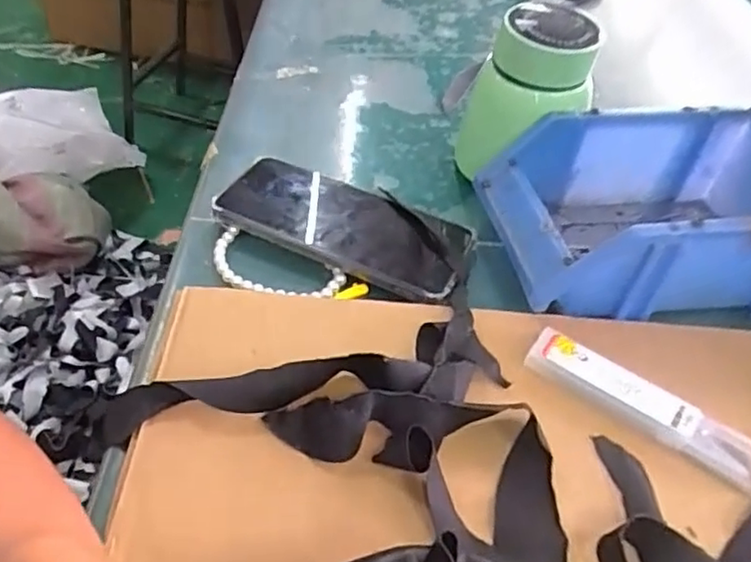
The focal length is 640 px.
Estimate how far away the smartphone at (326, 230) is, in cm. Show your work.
Edge pixels: (218, 194), (452, 285)
Real size parallel to the image plane ≈ 16.4 cm
Size in the image = sqrt((452 - 218)^2 + (285 - 194)^2) = 251 px
Depth = focal length * real size / size in the image = 640 * 16.4 / 251 = 41.8 cm
